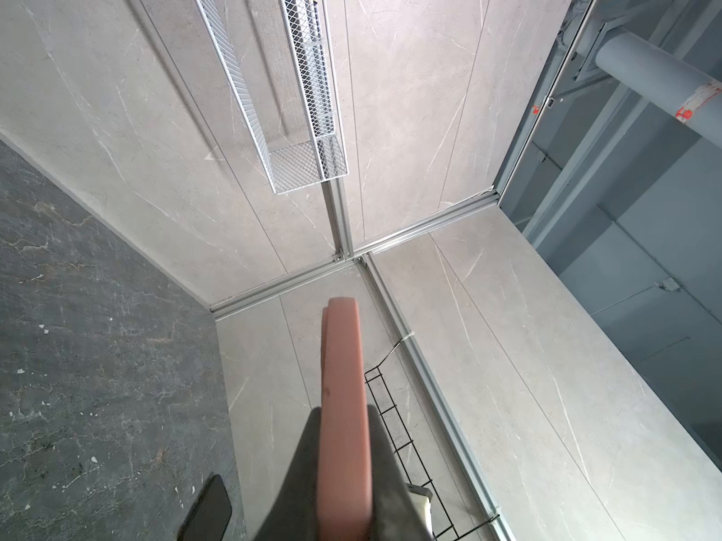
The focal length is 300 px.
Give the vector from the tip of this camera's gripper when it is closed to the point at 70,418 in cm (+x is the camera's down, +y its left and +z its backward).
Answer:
(10.5, 31.3, -22.3)

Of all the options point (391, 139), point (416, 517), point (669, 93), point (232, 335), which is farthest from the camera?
point (669, 93)

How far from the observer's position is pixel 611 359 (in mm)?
778

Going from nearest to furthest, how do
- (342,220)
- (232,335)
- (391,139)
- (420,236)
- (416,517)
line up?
1. (416,517)
2. (391,139)
3. (342,220)
4. (232,335)
5. (420,236)

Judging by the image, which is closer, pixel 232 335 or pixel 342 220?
pixel 342 220

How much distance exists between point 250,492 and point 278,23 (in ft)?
2.83

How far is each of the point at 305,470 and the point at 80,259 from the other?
515mm

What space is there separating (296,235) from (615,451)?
0.85 meters

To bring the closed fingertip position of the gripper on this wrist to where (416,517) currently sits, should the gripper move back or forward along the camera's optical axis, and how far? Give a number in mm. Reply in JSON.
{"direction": "back", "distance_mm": 34}

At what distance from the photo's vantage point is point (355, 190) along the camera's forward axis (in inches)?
28.96

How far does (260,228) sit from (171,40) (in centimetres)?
38.0

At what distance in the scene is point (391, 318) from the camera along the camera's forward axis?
0.85m

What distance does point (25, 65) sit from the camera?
1.073 feet

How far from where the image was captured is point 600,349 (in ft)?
2.59

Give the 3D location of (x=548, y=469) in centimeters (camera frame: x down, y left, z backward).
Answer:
(39.7, -39.8, -68.8)

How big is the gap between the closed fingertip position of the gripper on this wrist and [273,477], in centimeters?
76.0

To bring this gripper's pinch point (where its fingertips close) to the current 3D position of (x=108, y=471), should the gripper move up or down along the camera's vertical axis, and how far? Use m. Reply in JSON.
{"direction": "down", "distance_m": 0.174}

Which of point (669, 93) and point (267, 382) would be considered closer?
point (267, 382)

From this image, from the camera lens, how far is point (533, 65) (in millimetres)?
667

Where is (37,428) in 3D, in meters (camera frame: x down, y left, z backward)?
(0.144, 0.316, -0.283)

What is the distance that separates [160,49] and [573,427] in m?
1.01

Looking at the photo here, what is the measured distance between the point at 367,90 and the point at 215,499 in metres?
0.73

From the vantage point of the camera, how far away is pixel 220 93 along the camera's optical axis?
0.45 metres

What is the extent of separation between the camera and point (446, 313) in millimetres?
857

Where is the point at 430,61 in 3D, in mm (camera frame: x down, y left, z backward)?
(-360, -126, -550)

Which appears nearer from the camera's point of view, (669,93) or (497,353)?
(497,353)

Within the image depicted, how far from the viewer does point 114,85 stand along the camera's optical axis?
14.93 inches
